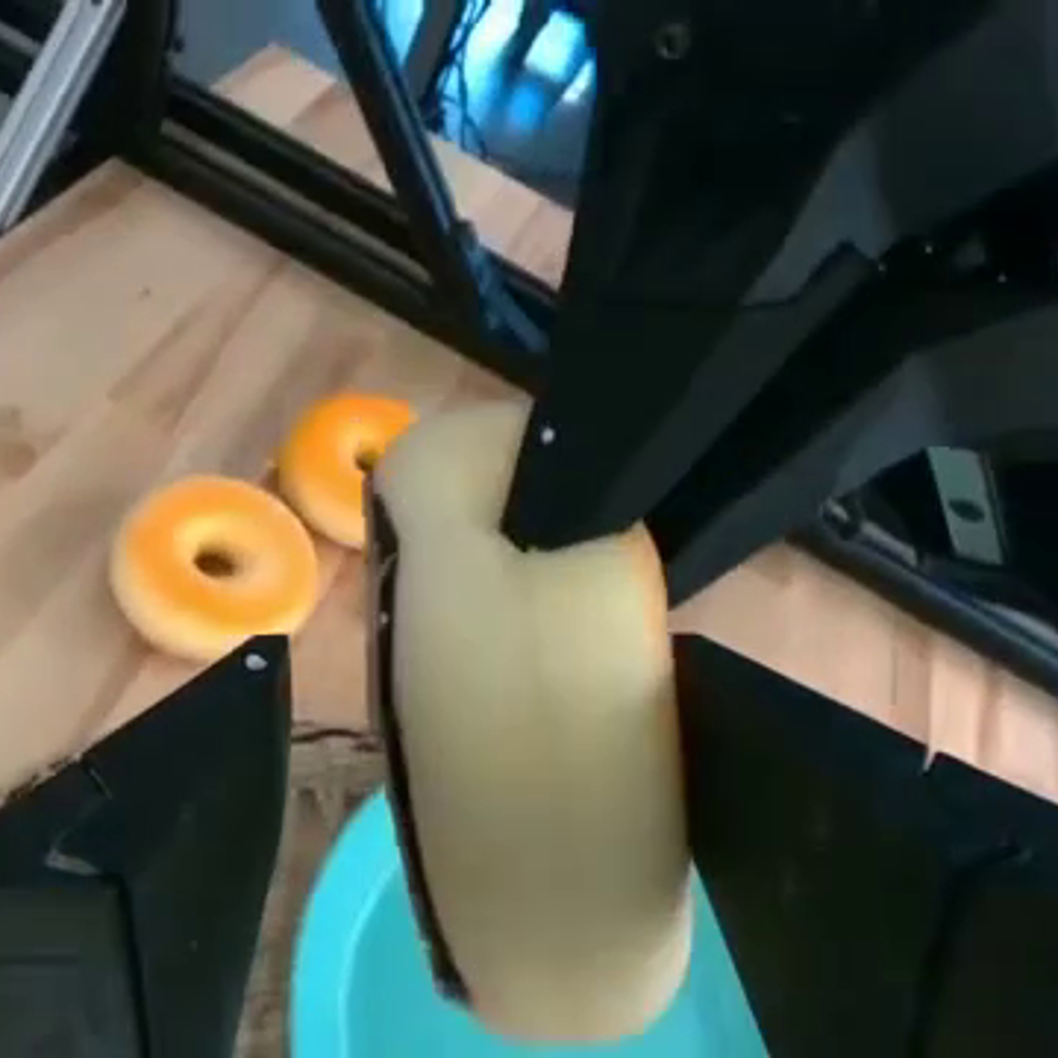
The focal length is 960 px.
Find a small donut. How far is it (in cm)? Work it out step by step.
Location: (216, 553)
Opposite edges: (116, 599), (304, 531)
Apparent size = sqrt((304 - 116)**2 + (599 - 531)**2) = 200 px
Real size ~ 8.4 cm
Distance from the camera = focal length * real size / apparent size = 960 * 8.4 / 200 = 40.3 cm
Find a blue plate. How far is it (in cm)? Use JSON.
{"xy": [371, 1012], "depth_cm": 33.1}
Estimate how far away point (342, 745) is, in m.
0.392
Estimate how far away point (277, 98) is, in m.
0.600
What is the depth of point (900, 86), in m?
0.104
